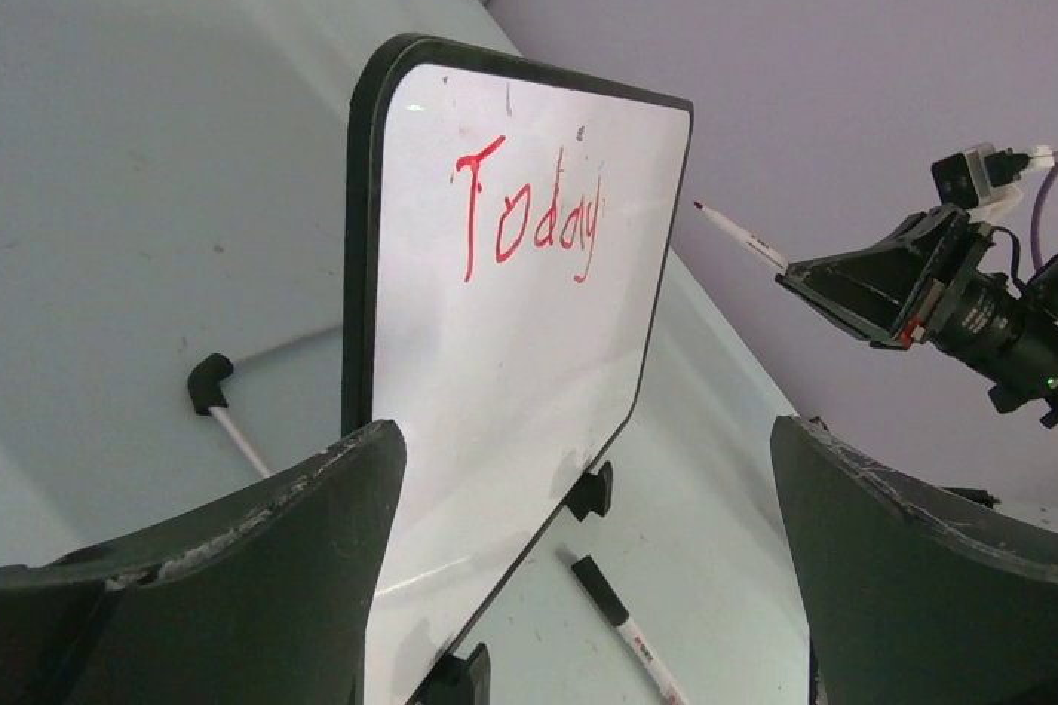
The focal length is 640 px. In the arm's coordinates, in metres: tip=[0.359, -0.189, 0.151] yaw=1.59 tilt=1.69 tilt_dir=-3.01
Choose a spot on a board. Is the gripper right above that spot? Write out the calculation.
Board: at (515, 156)
Going straight down, the gripper lands at: (281, 642)
Error right in the image ≈ -0.039 m (measured in the arm's xy plane; from this camera angle, the point appears right of the landing spot)
Error up in the image ≈ 0.075 m
Image right, in the arm's axes = (cos(yaw), sin(yaw)) = (cos(1.59), sin(1.59)) = (-0.019, 1.000)
Image up, in the arm's axes = (-sin(yaw), cos(yaw)) = (-1.000, -0.019)
Move = error right · image right + error up · image up = -0.039 · (-0.019, 1.000) + 0.075 · (-1.000, -0.019) = (-0.074, -0.040) m
Target = tip + move = (0.359, -0.189) + (-0.074, -0.040) = (0.285, -0.229) m
Distance to move = √((-0.074)² + (-0.040)²) = 0.084 m
Lined up (within 0.02 m)? 0.084 ≥ 0.02, so no
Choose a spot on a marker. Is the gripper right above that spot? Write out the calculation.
Marker: at (585, 567)
Going straight down, the gripper lands at: (281, 642)
Error right in the image ≈ 0.143 m
Error up in the image ≈ 0.086 m
Image right, in the arm's axes = (cos(yaw), sin(yaw)) = (cos(1.59), sin(1.59)) = (-0.019, 1.000)
Image up, in the arm's axes = (-sin(yaw), cos(yaw)) = (-1.000, -0.019)
Move = error right · image right + error up · image up = 0.143 · (-0.019, 1.000) + 0.086 · (-1.000, -0.019) = (-0.089, 0.141) m
Target = tip + move = (0.359, -0.189) + (-0.089, 0.141) = (0.270, -0.048) m
Distance to move = √((-0.089)² + 0.141²) = 0.167 m
Lined up (within 0.02 m)? 0.167 ≥ 0.02, so no
